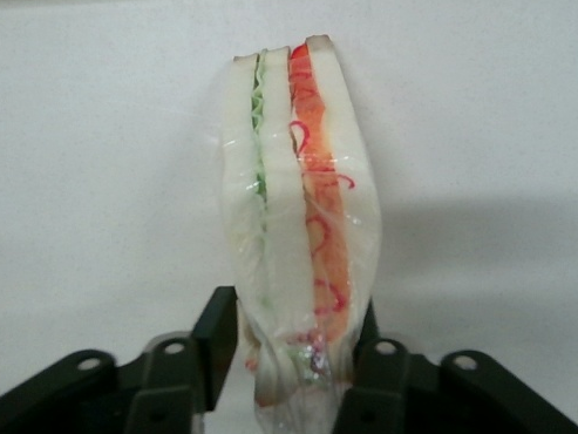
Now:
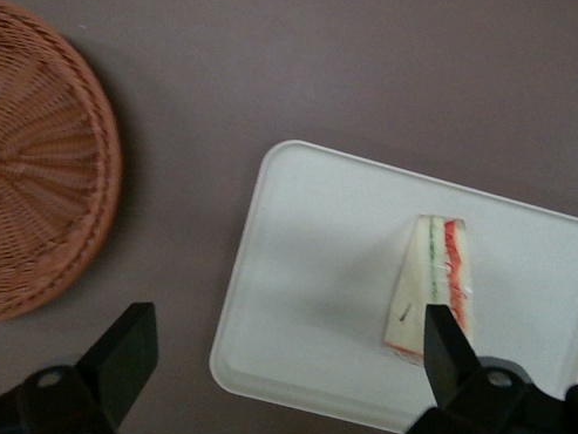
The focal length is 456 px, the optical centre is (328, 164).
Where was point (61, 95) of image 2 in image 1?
out of view
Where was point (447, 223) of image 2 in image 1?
[293, 53]
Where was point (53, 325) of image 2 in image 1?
out of view
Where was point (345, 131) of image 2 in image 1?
out of view
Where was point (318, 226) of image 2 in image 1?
[38, 158]
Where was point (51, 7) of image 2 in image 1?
out of view
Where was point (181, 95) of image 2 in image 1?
out of view
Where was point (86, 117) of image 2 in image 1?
out of view
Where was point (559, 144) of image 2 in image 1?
out of view
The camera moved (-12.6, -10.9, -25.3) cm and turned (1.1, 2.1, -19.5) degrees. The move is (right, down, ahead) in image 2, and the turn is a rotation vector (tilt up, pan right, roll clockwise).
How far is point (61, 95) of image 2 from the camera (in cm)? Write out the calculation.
In image 1: out of view, so can't triangulate
Estimated depth ≈ 43.0 cm
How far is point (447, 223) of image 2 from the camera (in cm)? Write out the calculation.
In image 1: (293, 53)
Lens distortion: small
With the camera's turn undone = (293, 53) rotated by (-1.1, -2.1, 19.5) degrees = (314, 54)
Shift in y = 54 - 223 = -169 px
Pixels from centre = 54 - 164 = -110 px
Depth = (focal length · move down - pixels from centre · move ahead) / shift = (456 · (-10.9) - (-110) · (-25.3)) / (-169) = (-4970.4 - 2783) / (-169) = -7753.4 / (-169) = 45.9 cm
